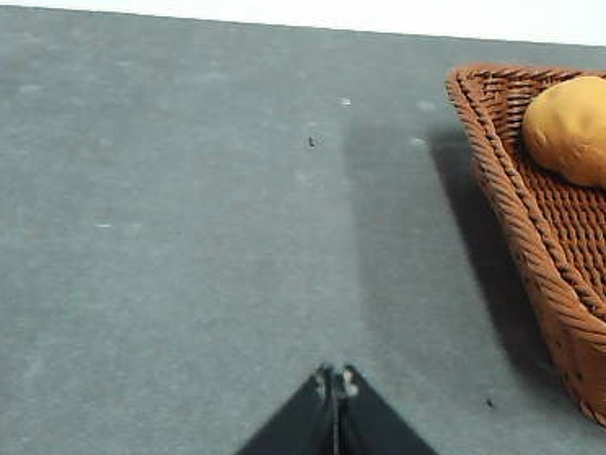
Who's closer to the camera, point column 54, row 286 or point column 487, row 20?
point column 54, row 286
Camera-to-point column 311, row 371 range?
31.3 centimeters
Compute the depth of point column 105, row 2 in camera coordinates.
73.0 centimeters
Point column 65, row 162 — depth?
45.8 centimeters
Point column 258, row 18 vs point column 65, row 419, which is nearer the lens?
point column 65, row 419
